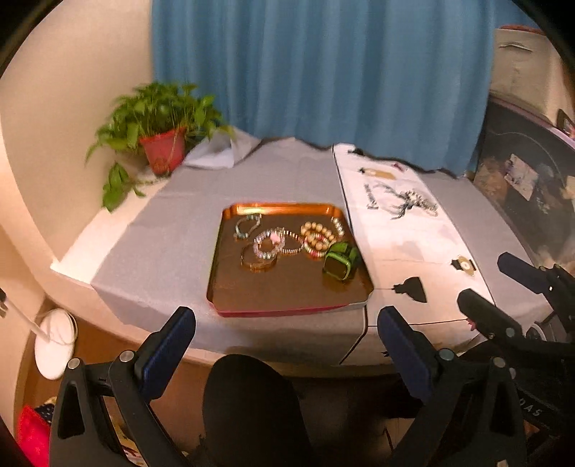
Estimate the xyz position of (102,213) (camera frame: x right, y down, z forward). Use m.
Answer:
(-0.526, -0.086, 0.469)

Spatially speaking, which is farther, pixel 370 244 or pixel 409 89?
pixel 409 89

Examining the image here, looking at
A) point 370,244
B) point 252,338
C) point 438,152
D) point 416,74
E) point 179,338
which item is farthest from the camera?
point 438,152

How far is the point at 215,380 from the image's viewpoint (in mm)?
248

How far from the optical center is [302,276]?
35.1 centimetres

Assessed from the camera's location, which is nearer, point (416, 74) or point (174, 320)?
point (174, 320)

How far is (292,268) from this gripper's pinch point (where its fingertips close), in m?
0.234

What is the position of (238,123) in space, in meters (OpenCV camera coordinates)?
(-0.168, -0.428, 0.688)

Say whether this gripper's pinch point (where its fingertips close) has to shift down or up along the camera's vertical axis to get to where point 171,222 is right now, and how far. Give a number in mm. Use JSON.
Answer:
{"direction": "up", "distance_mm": 82}

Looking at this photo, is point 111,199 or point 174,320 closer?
point 174,320

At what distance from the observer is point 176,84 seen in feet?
1.557

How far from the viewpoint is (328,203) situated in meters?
0.474

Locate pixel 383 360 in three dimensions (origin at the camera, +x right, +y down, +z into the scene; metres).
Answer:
(0.196, 0.236, 0.371)

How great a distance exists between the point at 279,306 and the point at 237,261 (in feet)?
0.364

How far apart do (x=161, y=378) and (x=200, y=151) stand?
0.681 metres

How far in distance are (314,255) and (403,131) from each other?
0.601 meters

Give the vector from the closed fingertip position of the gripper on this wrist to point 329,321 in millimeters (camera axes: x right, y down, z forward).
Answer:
(61, 74, 165)

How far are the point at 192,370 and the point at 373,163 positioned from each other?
3.290ft

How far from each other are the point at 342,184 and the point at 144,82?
77.8cm

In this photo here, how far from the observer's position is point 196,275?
0.343 m

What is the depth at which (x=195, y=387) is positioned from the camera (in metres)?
0.623

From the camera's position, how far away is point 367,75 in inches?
21.81

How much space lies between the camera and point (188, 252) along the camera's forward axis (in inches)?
14.91

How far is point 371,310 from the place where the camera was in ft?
1.005

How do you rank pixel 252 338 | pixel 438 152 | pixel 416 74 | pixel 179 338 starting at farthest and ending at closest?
pixel 438 152, pixel 416 74, pixel 252 338, pixel 179 338

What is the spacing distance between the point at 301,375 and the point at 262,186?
595 mm

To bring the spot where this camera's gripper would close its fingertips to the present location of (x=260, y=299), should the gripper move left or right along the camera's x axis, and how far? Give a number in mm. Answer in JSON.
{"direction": "left", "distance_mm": 37}
